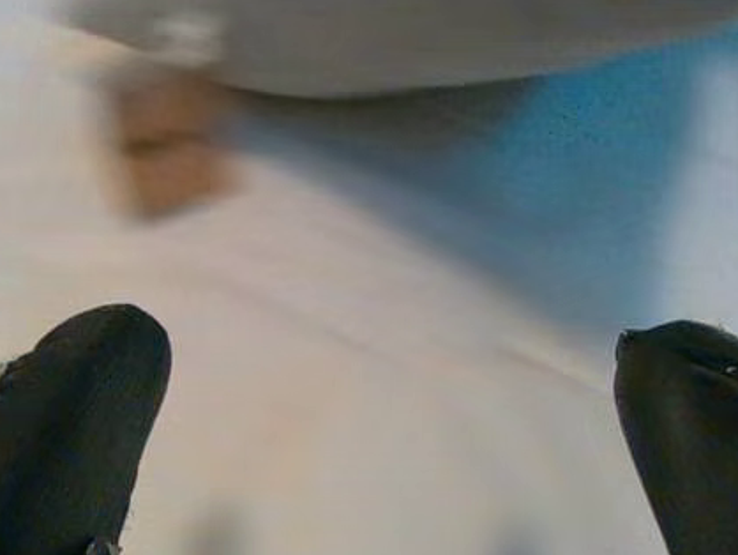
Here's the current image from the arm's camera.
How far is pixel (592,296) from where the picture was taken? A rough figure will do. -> ~24 cm
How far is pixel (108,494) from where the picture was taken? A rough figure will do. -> ~8 cm
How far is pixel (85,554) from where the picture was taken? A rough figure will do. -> ~7 cm
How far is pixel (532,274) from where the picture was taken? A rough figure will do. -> ~25 cm
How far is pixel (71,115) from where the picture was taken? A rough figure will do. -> ~30 cm
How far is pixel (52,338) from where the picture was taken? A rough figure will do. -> ~9 cm
